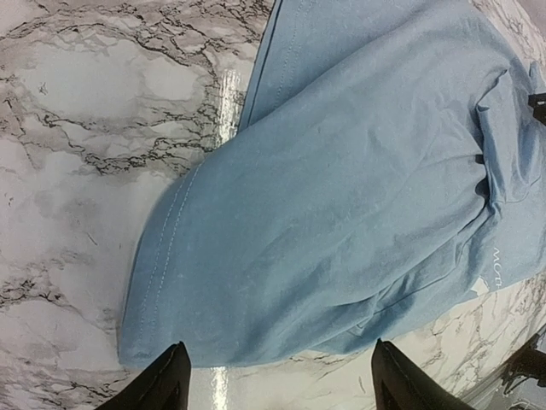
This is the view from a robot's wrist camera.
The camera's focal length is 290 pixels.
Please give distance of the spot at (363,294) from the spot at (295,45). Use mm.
A straight line from the spot at (363,294) to the spot at (295,45) would be 177 mm long.

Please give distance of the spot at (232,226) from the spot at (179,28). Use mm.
A straight line from the spot at (232,226) to the spot at (179,28) would be 125 mm long.

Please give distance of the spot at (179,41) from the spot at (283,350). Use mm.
A straight line from the spot at (179,41) to the spot at (283,350) would be 206 mm long.

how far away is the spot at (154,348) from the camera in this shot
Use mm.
The camera sees the spot at (154,348) at a depth of 153 mm.

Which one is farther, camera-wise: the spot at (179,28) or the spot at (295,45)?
Of the spot at (179,28) and the spot at (295,45), the one sitting further away is the spot at (295,45).

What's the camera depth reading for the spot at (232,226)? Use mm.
From the lens, the spot at (232,226) is about 167 mm away.

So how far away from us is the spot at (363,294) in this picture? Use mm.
The depth of the spot at (363,294) is 193 mm.

